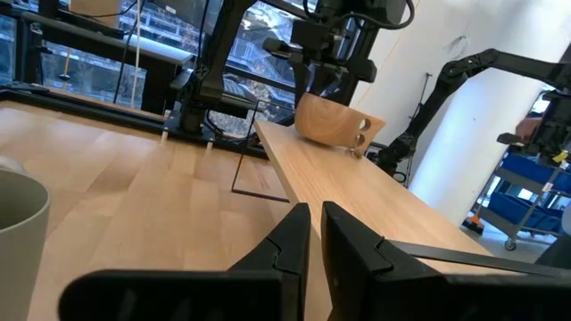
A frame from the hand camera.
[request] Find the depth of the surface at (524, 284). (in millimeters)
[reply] The surface at (524, 284) sits about 34 mm away.
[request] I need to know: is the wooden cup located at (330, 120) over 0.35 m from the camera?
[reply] yes
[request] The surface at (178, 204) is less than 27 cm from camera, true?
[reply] no
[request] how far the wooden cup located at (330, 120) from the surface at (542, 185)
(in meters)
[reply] Looks like 3.411 m.
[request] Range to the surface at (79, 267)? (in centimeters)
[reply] About 28.0 cm from the camera.
